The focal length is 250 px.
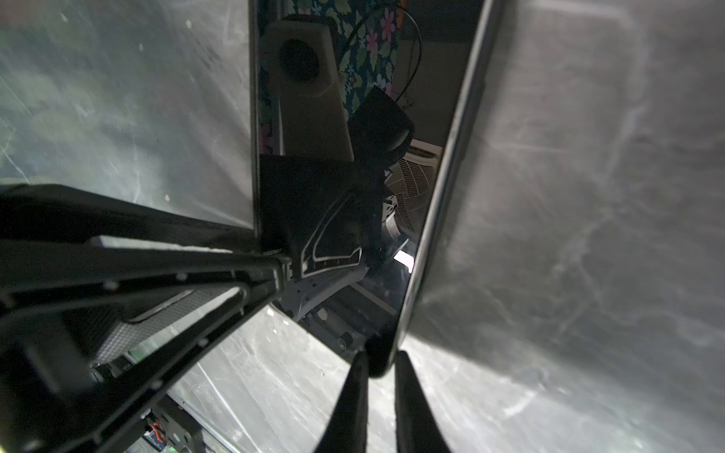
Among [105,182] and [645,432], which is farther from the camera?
[105,182]

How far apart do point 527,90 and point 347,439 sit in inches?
3.55

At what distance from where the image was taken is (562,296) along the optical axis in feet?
0.249

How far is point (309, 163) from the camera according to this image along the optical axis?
0.092 metres

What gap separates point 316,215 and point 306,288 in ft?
0.106

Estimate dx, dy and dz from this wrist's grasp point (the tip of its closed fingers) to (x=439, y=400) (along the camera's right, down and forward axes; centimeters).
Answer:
(2.7, 2.3, 1.5)

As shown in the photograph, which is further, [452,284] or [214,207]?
[214,207]

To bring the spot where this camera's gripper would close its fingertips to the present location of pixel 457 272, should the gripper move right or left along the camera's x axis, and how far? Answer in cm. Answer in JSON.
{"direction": "right", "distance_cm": 2.8}

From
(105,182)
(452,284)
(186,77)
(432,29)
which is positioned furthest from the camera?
(105,182)

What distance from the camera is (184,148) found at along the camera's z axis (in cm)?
13.2

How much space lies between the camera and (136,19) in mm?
117

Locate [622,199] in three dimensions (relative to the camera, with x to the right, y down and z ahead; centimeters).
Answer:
(6.0, -0.5, 6.3)

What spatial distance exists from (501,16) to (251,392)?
24.3 centimetres

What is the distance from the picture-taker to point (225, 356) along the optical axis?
0.188 meters

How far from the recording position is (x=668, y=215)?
6.0 centimetres

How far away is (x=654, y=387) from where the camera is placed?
7.3 cm

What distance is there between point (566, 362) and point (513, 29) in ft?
0.304

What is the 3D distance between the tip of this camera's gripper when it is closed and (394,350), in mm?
12

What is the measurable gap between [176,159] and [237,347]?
0.120m

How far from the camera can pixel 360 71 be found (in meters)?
0.078

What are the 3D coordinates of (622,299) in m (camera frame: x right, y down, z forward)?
(0.067, 0.021, 0.070)

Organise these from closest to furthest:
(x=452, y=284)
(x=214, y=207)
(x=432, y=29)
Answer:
(x=432, y=29), (x=452, y=284), (x=214, y=207)

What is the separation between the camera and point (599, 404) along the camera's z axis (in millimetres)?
81

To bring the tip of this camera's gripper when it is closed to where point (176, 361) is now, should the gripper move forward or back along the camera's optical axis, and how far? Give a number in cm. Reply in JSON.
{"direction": "back", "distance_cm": 2.0}

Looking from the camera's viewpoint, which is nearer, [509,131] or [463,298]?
[509,131]

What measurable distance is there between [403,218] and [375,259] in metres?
0.020

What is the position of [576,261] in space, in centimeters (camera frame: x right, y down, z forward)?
(5.5, 1.1, 7.2)
